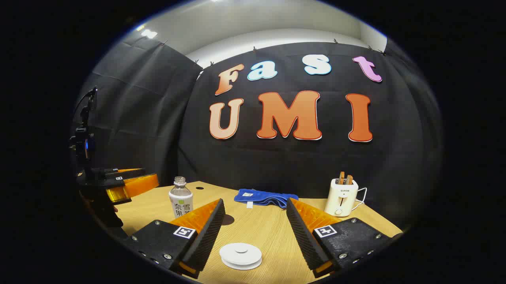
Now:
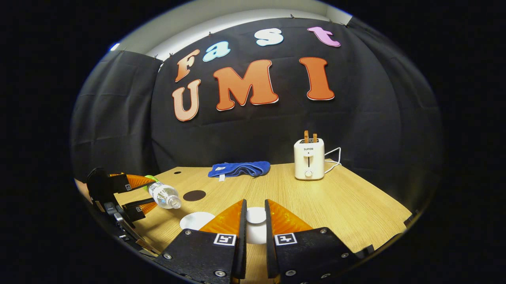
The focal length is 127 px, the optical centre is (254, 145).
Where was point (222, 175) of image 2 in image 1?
[250, 202]
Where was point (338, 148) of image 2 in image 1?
[364, 188]
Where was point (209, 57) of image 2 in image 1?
[254, 76]
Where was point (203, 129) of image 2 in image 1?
[238, 151]
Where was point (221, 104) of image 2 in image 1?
[262, 131]
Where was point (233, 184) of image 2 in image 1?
[262, 213]
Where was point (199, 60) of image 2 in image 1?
[243, 76]
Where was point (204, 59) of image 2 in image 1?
[248, 77]
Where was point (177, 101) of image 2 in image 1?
[214, 116]
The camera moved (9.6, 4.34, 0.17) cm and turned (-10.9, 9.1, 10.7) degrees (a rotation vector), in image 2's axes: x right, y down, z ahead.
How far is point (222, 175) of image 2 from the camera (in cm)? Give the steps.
In image 1: (250, 202)
Lens distortion: too large to triangulate
Estimated depth ≈ 61.0 cm
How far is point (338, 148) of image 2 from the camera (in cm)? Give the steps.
In image 1: (364, 188)
Lens distortion: too large to triangulate
Estimated depth ≈ 55.4 cm
